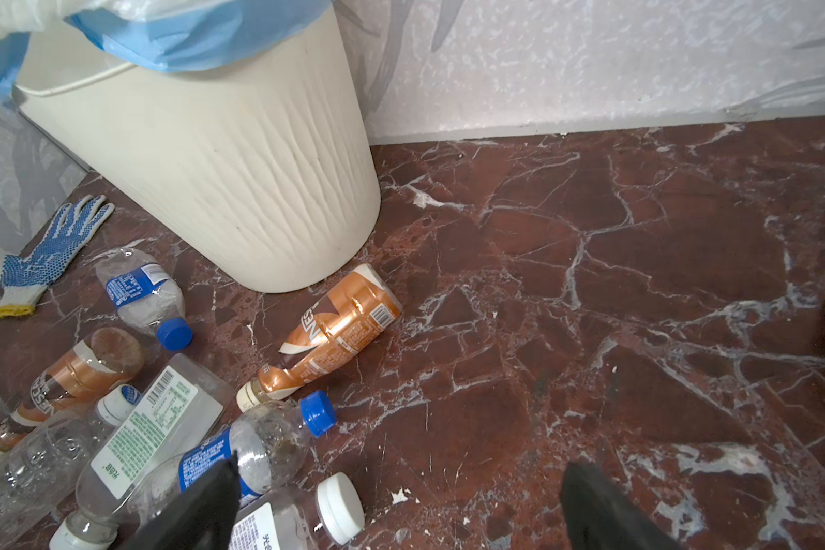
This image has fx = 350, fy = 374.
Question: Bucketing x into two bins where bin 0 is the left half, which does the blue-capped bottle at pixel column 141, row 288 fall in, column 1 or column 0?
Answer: column 0

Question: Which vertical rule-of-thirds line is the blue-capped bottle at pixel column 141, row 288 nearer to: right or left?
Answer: left

